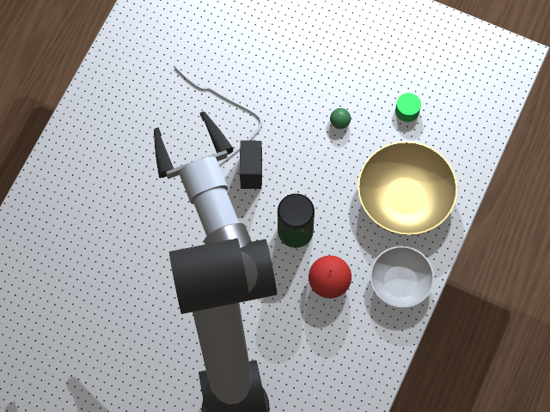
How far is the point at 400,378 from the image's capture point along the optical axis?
2352mm

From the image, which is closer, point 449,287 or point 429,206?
point 429,206

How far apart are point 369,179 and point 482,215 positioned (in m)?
0.854

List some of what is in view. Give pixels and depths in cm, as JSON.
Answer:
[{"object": "can", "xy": [296, 220], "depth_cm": 232.3}]

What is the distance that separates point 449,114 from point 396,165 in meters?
0.150

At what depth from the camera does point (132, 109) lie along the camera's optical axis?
8.294ft

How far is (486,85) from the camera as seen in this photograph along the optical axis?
8.328 ft

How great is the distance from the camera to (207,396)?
6.995 feet

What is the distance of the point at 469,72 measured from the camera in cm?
254.7

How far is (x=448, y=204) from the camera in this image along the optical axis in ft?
7.969

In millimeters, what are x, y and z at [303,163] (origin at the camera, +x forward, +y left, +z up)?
(2489, -54, 80)

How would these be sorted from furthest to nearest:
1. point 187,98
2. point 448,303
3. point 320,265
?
point 448,303
point 187,98
point 320,265

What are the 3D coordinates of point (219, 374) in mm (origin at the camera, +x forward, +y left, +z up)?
(2042, 86, -262)

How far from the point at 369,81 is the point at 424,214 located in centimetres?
28.9

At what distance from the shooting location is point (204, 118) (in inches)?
83.64

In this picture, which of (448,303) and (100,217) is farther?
(448,303)

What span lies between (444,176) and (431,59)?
25.4cm

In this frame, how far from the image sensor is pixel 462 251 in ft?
10.532
